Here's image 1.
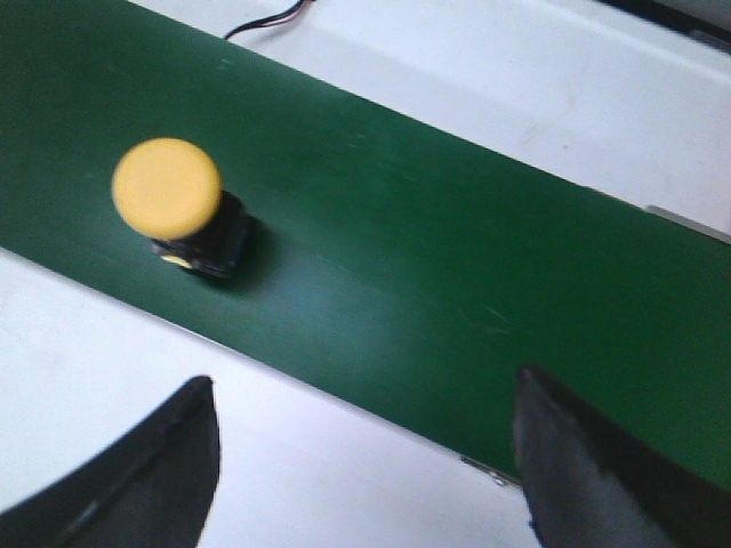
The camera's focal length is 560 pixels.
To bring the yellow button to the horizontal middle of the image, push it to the right.
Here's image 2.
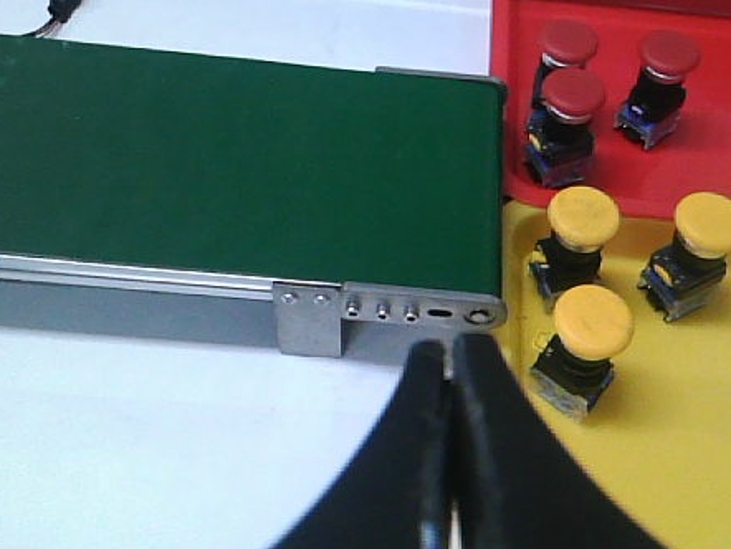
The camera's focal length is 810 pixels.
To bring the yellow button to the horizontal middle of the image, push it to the left.
